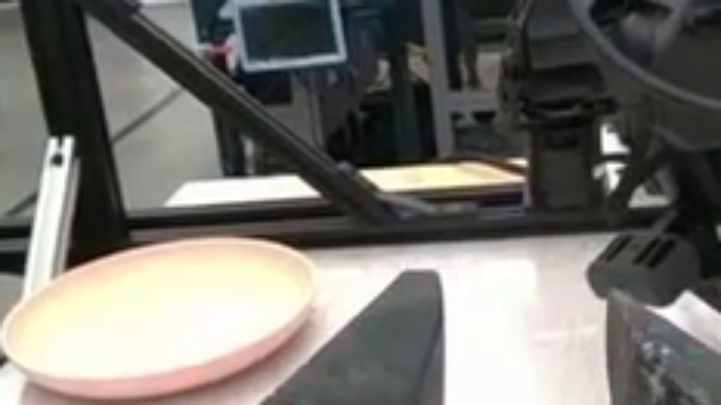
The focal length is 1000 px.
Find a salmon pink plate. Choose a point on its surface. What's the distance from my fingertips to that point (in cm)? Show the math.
Where the fingertips would meet: pixel (508, 302), depth ~ 10.9 cm
Salmon pink plate: pixel (165, 316), depth ~ 63.0 cm
Forward = object depth - fingertip depth = 63.0 - 10.9 = 52.1 cm
Right of the fingertips ~ -16.5 cm
Down from the fingertips ~ 9.8 cm
Total distance = sqrt(forward**2 + right**2 + down**2) = sqrt(52.1**2 + (-16.5)**2 + 9.8**2) = 55.5 cm
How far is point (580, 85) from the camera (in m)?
0.70
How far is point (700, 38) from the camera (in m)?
0.43
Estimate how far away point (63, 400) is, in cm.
55.3
